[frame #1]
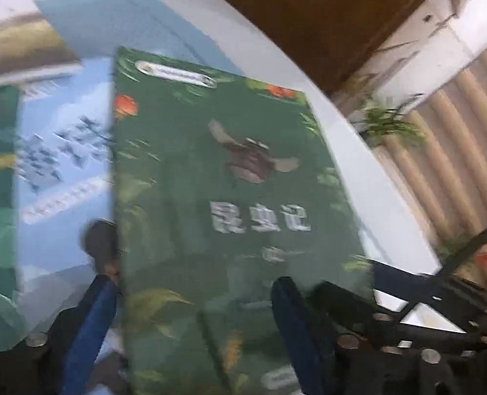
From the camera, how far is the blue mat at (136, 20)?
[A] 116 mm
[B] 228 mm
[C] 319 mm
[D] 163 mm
B
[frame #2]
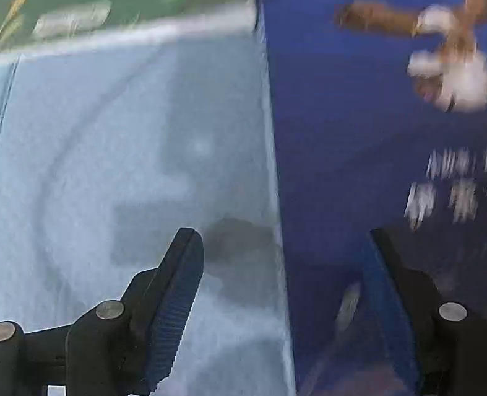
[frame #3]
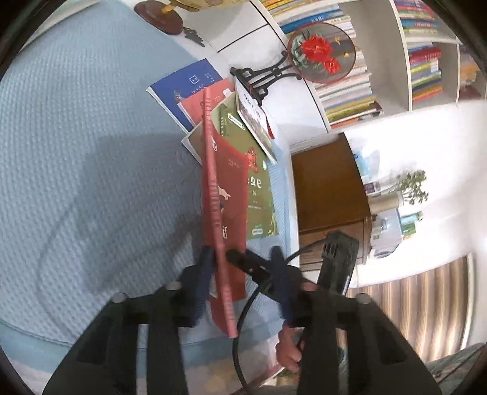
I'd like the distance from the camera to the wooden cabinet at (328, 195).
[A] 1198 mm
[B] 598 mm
B
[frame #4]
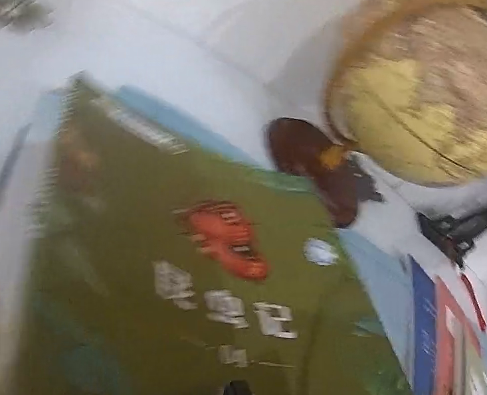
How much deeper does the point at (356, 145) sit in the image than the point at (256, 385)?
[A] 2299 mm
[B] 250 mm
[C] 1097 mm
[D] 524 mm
B
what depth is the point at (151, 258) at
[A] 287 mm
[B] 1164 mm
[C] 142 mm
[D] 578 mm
C
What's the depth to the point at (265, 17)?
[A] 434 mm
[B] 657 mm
A
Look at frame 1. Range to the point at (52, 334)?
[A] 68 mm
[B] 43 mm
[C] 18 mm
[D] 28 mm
A
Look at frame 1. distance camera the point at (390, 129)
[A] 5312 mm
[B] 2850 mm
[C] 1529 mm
C
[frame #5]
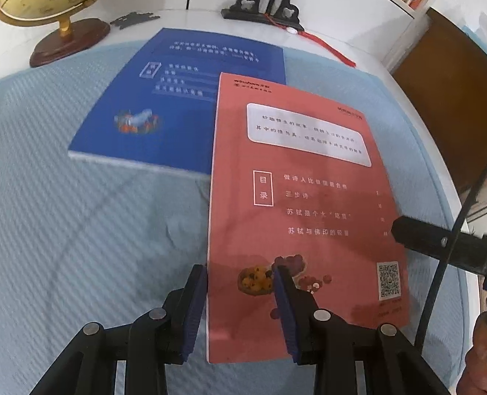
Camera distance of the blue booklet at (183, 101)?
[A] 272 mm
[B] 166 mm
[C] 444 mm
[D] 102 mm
B
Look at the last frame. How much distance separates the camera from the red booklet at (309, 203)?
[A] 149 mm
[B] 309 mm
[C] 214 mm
A
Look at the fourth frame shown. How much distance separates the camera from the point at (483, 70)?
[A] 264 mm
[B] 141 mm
A
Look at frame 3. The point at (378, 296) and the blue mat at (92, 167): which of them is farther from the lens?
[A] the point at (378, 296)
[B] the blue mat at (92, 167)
A
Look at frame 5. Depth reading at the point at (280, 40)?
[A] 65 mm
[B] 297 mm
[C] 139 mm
B
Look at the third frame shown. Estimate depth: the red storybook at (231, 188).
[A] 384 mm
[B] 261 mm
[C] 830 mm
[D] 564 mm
B
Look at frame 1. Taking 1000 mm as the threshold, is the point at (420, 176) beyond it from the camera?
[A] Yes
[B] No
A
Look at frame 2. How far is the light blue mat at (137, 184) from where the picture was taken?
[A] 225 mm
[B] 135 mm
B
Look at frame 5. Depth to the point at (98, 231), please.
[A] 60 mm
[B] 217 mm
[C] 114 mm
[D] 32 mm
C
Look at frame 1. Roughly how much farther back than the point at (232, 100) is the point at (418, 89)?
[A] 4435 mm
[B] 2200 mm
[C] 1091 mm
C
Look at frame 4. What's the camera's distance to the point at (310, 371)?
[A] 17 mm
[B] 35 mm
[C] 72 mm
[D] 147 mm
D
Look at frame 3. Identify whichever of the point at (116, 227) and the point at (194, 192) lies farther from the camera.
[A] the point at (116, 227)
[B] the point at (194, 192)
B
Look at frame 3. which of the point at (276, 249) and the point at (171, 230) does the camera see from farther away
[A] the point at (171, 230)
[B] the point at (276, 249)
A
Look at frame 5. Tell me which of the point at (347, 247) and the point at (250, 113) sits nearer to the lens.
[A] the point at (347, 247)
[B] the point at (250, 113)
A
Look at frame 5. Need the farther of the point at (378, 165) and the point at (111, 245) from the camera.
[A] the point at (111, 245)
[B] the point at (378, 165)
B
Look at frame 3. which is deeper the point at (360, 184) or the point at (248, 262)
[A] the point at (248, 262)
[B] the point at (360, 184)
B
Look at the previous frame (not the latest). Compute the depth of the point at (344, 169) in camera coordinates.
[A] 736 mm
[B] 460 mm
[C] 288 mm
B
